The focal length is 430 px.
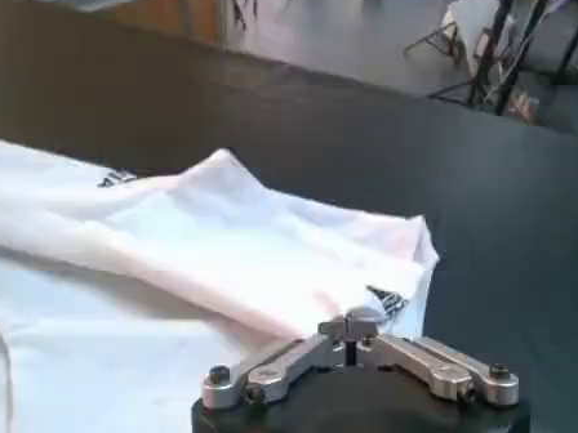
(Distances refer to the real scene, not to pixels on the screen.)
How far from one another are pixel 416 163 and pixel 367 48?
318.2 centimetres

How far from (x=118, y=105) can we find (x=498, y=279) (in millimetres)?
424

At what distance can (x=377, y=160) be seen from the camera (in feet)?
1.438

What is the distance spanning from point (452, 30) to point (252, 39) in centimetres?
163.7

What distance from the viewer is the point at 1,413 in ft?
0.724

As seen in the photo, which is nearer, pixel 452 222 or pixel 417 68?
pixel 452 222

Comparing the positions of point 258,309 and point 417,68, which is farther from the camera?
point 417,68

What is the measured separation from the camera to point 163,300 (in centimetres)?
27.7

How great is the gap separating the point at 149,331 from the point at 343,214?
0.163 m

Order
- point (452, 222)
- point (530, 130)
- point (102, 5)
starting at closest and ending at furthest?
point (452, 222)
point (530, 130)
point (102, 5)

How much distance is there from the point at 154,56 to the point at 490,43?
6.318 feet

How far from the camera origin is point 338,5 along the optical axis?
14.000 ft

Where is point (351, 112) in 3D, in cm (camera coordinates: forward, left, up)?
(51.9, -7.7, 12.6)

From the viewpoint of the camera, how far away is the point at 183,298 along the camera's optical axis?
274 mm

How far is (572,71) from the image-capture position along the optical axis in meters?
3.245

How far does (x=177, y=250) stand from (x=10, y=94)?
0.338 metres

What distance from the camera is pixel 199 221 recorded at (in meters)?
0.318

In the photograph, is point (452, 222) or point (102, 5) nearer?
point (452, 222)

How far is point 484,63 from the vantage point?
209.0 centimetres

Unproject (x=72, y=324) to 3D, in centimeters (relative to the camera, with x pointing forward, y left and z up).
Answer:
(25.9, 12.6, -6.3)

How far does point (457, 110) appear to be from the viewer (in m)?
0.551

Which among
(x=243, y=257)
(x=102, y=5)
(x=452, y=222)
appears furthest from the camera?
(x=102, y=5)

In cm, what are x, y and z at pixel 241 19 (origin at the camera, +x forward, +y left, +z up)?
(354.2, 37.4, 159.4)
